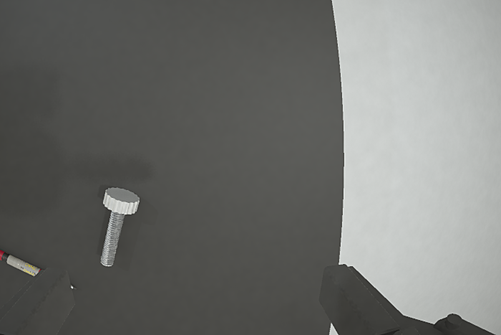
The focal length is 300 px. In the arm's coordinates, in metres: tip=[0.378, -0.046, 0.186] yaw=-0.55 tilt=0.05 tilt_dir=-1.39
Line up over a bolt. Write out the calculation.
Bolt: at (119, 205)
Where the gripper would land: (193, 171)
Error right in the picture ≈ -0.058 m
Error up in the picture ≈ -0.019 m
Picture right, in the arm's axes = (cos(yaw), sin(yaw)) = (cos(-0.55), sin(-0.55)) = (0.853, -0.523)
Picture up, in the arm's axes = (-sin(yaw), cos(yaw)) = (0.523, 0.853)
Move = error right × picture right + error up × picture up = -0.058 × (0.853, -0.523) + (-0.019) × (0.523, 0.853) = (-0.059, 0.014) m
Target = tip + move = (0.378, -0.046) + (-0.059, 0.014) = (0.319, -0.032) m
Distance to move = √((-0.059)² + 0.014²) = 0.061 m
Lined up before moving (within 0.02 m)? 0.061 ≥ 0.02, so no
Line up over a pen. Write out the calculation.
Pen: at (1, 254)
Where the gripper would land: (193, 171)
Error right in the picture ≈ -0.204 m
Error up in the picture ≈ -0.083 m
Picture right, in the arm's axes = (cos(yaw), sin(yaw)) = (cos(-0.55), sin(-0.55)) = (0.853, -0.523)
Picture up, in the arm's axes = (-sin(yaw), cos(yaw)) = (0.523, 0.853)
Move = error right × picture right + error up × picture up = -0.204 × (0.853, -0.523) + (-0.083) × (0.523, 0.853) = (-0.217, 0.036) m
Target = tip + move = (0.378, -0.046) + (-0.217, 0.036) = (0.161, -0.010) m
Distance to move = √((-0.217)² + 0.036²) = 0.220 m
Lined up before moving (within 0.02 m)? 0.220 ≥ 0.02, so no
